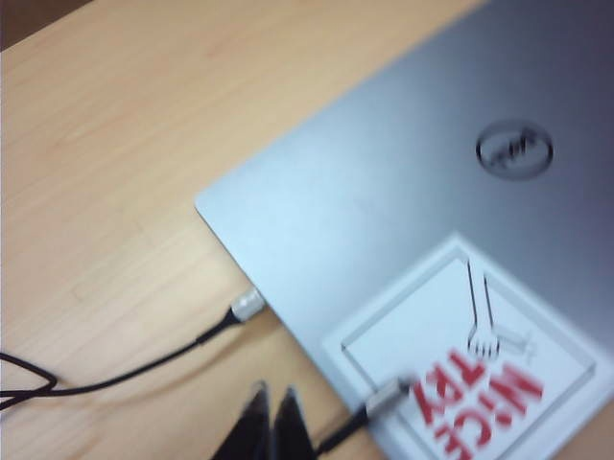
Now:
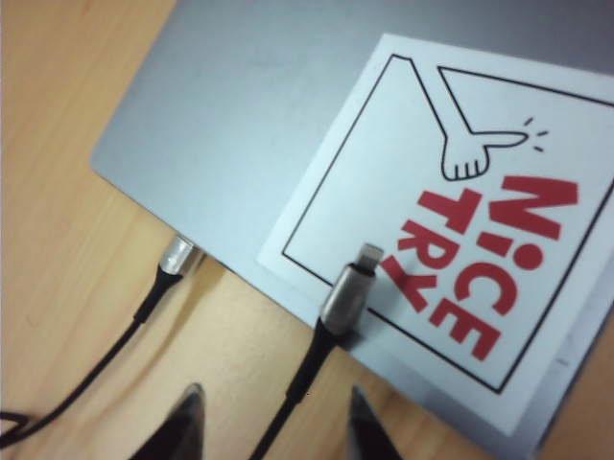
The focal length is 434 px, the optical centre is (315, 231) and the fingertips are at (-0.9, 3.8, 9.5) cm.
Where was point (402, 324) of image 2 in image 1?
[415, 429]
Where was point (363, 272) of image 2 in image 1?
[405, 391]
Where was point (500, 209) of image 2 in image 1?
[496, 382]
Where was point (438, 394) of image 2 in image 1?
out of view
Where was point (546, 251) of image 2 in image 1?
[514, 420]
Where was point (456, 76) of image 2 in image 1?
[493, 287]
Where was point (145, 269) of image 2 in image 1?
[205, 298]
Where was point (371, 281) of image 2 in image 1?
[404, 396]
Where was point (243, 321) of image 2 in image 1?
[279, 374]
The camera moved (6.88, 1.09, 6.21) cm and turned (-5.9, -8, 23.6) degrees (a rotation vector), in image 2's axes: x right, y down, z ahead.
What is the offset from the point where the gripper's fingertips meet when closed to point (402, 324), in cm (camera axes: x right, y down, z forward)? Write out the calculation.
Same point in image 1: (415, 429)
Lens distortion: small
Without the rotation = (415, 429) rotated by (5.9, 8, -23.6) degrees = (540, 318)
Shift in x = 540 - 402 = 138 px
Pixels from centre = 540 - 315 = 225 px
Depth = (focal length * move right - pixels from centre * move ahead) / shift = (434 * 6.88 - 225 * 6.21) / 138 = (2985.92 - 1397.25) / 138 = 1588.67 / 138 = 11.5 cm
Right of the camera = (x - centre x) * depth / focal length = (402 - 315) * 11.5 / 434 = 2.3 cm
Down from the camera = (y - centre y) * depth / focal length = (324 - 231) * 11.5 / 434 = 2.5 cm
Offset = (right, down, depth) - fingertips = (2.3, 2.5, 11.5) - (-0.9, 3.8, 9.5) = (3.2, -1.3, 2.0) cm
Would the fingertips close on that exact spot? no
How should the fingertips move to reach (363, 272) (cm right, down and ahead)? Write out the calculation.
Same point in image 1: (405, 391)
Lens distortion: small
Without the rotation = (405, 391) rotated by (5.9, 8, -23.6) degrees = (515, 287)
Shift in x = 515 - 363 = 152 px
Pixels from centre = 515 - 315 = 200 px
Depth = (focal length * move right - pixels from centre * move ahead) / shift = (434 * 6.88 - 200 * 6.21) / 152 = (2985.92 - 1242) / 152 = 1743.92 / 152 = 11.5 cm
Right of the camera = (x - centre x) * depth / focal length = (363 - 315) * 11.5 / 434 = 1.3 cm
Down from the camera = (y - centre y) * depth / focal length = (272 - 231) * 11.5 / 434 = 1.1 cm
Offset = (right, down, depth) - fingertips = (1.3, 1.1, 11.5) - (-0.9, 3.8, 9.5) = (2.2, -2.7, 2.0) cm
Would the fingertips close on that exact spot? no
